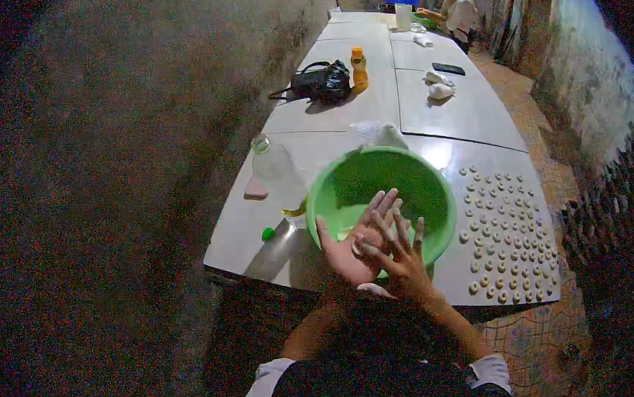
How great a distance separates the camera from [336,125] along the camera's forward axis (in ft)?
2.34

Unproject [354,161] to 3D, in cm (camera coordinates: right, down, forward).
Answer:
(8.5, -8.5, 50.2)

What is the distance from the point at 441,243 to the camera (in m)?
0.36

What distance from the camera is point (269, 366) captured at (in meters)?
0.27

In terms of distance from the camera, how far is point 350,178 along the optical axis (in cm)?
50.2

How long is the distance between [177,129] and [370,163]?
623mm

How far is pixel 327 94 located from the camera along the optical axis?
2.641ft

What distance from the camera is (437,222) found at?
38.3 centimetres

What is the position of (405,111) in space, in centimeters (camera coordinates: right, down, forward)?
(30.8, -31.0, 70.5)

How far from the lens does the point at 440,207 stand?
1.281 feet

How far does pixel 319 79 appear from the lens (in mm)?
854

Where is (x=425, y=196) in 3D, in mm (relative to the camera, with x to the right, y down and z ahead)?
(219, -6, 416)

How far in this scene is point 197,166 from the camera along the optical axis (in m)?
0.61
